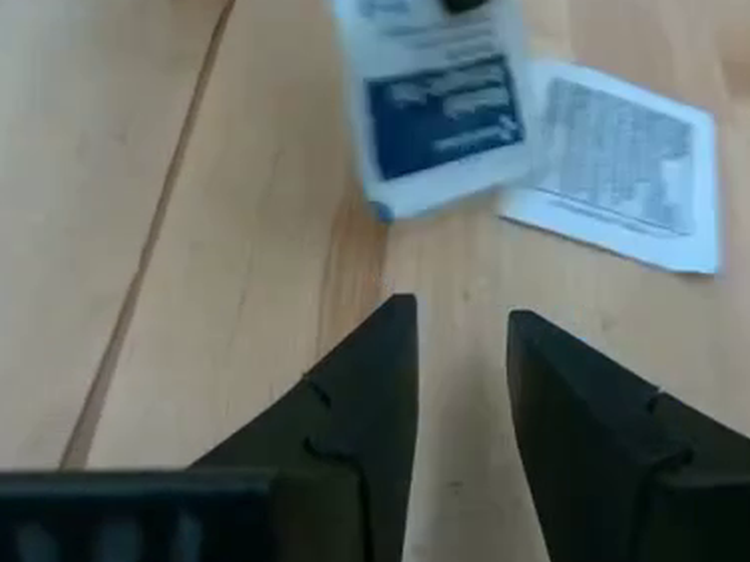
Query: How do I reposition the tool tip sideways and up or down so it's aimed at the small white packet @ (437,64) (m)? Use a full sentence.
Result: Relative to where the gripper currently aims, the small white packet @ (437,64) lies 0.003 m left and 0.042 m up.
